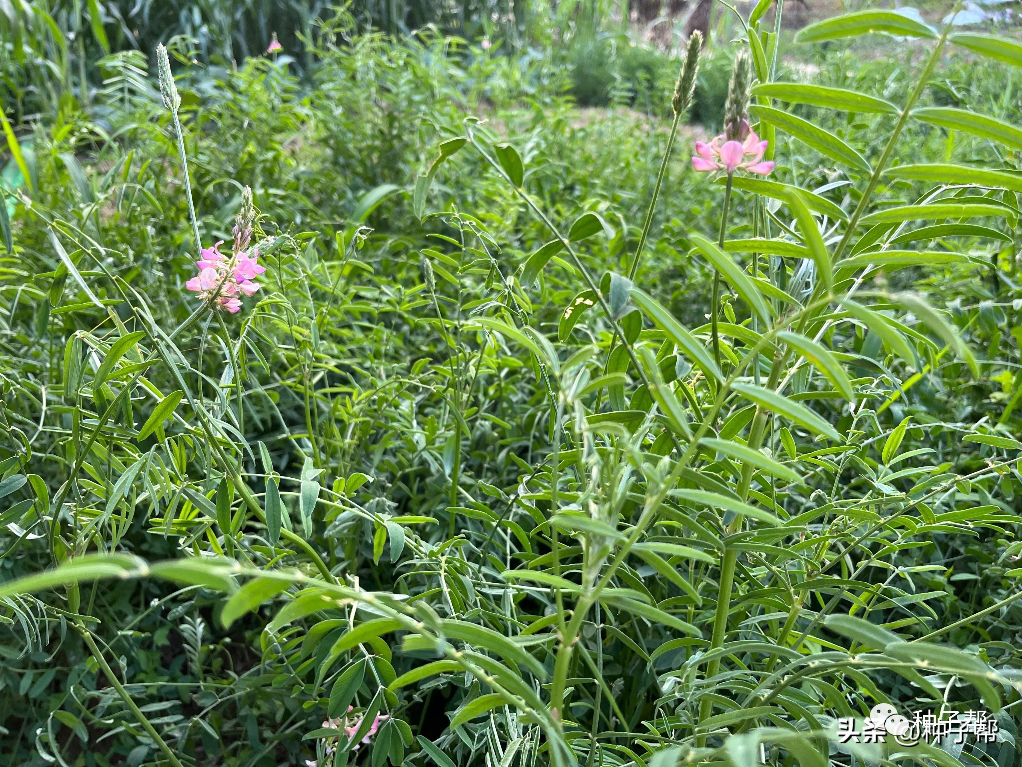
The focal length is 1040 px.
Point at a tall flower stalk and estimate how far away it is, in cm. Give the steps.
Location: (729, 162)
Opposite edges: (713, 358), (744, 51)
Apparent span = sqrt((744 - 713)^2 + (358 - 51)^2) = 309 px
Actual span: about 7.2 cm
Depth = focal length * actual span / apparent span = 1040 * 7.2 / 309 = 24.2 cm
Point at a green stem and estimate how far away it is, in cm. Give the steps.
Location: (734, 551)
Opposite edges: (697, 741), (780, 352)
Apparent span = sqrt((780 - 697)^2 + (741 - 352)^2) = 398 px
Actual span: about 9.6 cm
Depth = focal length * actual span / apparent span = 1040 * 9.6 / 398 = 25.1 cm
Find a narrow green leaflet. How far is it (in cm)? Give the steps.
Location: (825, 97)
Opposite edges: (754, 87), (897, 109)
Apparent span = sqrt((897 - 754)^2 + (109 - 87)^2) = 145 px
Actual span: about 3.1 cm
Depth = focal length * actual span / apparent span = 1040 * 3.1 / 145 = 22.2 cm
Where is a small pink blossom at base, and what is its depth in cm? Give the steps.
Location: (225, 278)
Opposite edges: (186, 287), (265, 267)
Apparent span = sqrt((265 - 186)^2 + (287 - 267)^2) = 81 px
Actual span: about 2.1 cm
Depth = focal length * actual span / apparent span = 1040 * 2.1 / 81 = 27.0 cm
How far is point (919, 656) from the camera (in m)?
0.189
